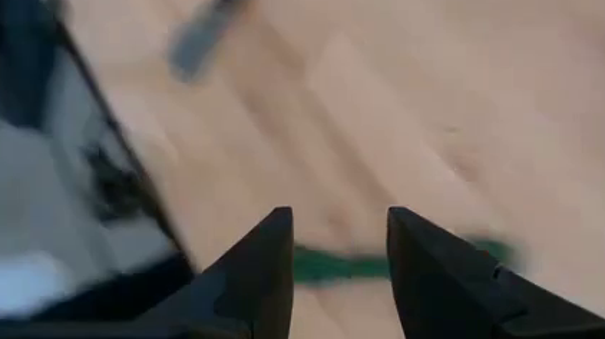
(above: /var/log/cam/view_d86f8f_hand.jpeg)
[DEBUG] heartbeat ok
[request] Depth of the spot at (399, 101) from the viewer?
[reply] 26.3 centimetres
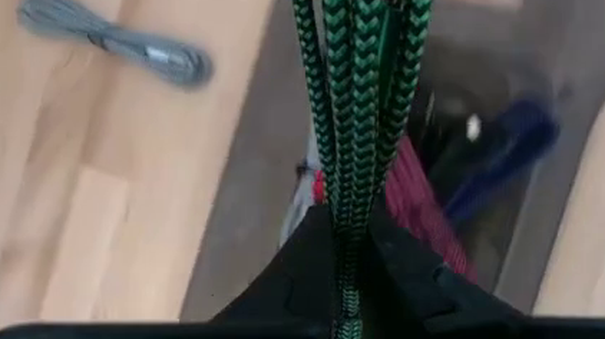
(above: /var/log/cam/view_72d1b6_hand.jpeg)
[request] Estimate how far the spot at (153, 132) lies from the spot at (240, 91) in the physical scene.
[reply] 6.7 centimetres
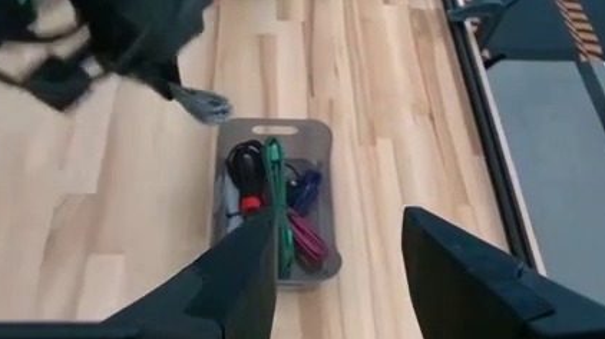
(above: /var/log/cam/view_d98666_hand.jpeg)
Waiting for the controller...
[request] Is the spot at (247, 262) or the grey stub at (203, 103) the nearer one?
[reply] the spot at (247, 262)
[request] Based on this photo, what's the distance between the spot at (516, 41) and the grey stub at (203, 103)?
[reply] 196.3 centimetres
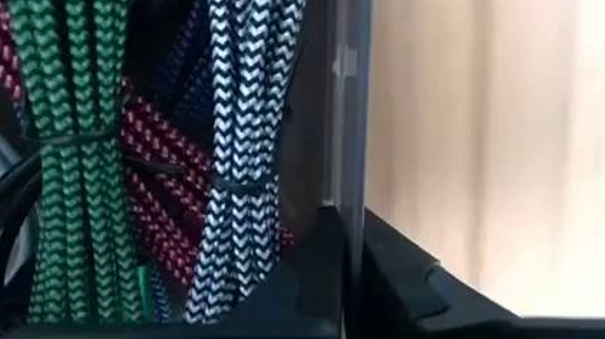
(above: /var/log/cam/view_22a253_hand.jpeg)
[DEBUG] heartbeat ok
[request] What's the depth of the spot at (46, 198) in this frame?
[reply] 9.6 centimetres
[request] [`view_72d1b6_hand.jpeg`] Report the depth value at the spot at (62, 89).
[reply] 33.1 centimetres
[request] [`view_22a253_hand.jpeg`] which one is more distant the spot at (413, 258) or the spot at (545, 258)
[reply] the spot at (545, 258)
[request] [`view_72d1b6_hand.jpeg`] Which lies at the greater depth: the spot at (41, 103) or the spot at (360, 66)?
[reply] the spot at (41, 103)
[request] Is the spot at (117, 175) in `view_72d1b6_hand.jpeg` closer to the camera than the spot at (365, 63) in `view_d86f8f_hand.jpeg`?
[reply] no
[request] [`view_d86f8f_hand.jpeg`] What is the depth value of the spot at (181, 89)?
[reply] 39.5 centimetres
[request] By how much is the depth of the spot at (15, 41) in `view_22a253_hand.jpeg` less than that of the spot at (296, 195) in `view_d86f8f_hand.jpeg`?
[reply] 23.8 centimetres
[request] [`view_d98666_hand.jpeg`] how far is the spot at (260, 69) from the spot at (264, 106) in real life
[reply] 7.0 centimetres
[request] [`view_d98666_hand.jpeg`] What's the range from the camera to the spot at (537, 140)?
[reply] 176.7 centimetres
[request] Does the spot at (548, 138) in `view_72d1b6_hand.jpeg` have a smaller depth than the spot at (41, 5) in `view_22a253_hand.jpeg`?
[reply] no
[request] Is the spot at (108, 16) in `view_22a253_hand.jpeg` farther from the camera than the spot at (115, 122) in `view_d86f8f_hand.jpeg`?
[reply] no
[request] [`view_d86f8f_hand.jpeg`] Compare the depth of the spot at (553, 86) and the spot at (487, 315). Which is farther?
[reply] the spot at (553, 86)
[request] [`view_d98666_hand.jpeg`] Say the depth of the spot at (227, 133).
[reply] 60.3 centimetres
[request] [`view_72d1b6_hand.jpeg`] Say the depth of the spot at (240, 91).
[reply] 28.9 centimetres
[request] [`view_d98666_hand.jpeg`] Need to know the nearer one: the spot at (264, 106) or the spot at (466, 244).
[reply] the spot at (466, 244)
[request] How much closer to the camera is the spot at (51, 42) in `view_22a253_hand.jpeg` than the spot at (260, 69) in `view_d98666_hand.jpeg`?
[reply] 61.8 centimetres
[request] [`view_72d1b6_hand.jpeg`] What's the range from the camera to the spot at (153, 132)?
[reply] 30.8 centimetres
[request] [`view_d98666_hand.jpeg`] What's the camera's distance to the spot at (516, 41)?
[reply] 200.1 centimetres
